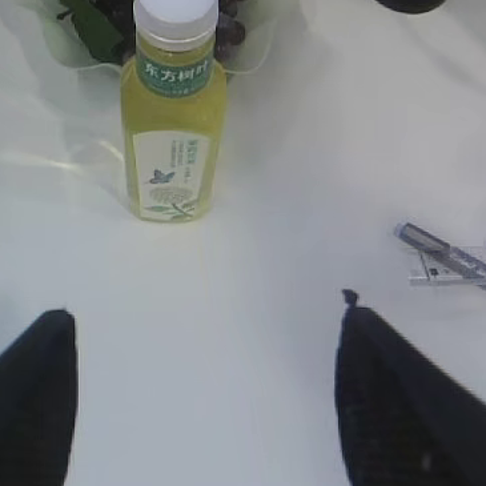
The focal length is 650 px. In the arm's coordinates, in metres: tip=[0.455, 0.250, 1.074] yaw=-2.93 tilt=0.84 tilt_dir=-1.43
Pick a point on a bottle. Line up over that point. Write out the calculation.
Bottle: at (175, 81)
Spot straight below the gripper: (158, 469)
Offset right in the image ≈ -0.001 m
Offset up in the image ≈ 0.172 m
Image right, in the arm's axes = (cos(yaw), sin(yaw)) = (cos(-2.93), sin(-2.93)) = (-0.978, -0.210)
Image up, in the arm's axes = (-sin(yaw), cos(yaw)) = (0.210, -0.978)
Move = offset right · image right + offset up · image up = -0.001 · (-0.978, -0.210) + 0.172 · (0.210, -0.978) = (0.037, -0.168) m
Target = tip + move = (0.455, 0.250) + (0.037, -0.168) = (0.492, 0.082) m
Distance to move = √(0.037² + (-0.168)²) = 0.172 m
Already lined up (within 0.02 m)? 0.172 ≥ 0.02, so no
